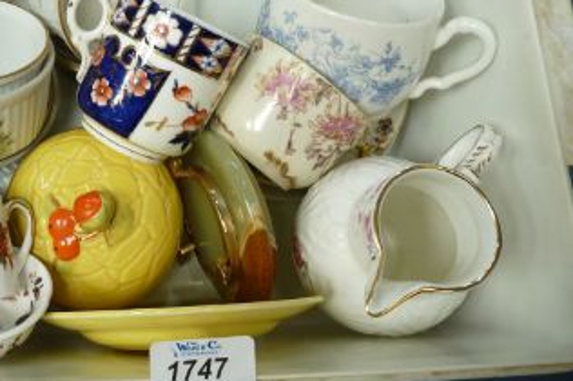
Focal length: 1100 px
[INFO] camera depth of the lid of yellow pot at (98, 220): 0.581 meters
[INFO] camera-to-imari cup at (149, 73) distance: 0.587 meters
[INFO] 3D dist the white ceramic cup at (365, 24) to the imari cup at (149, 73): 0.117 meters
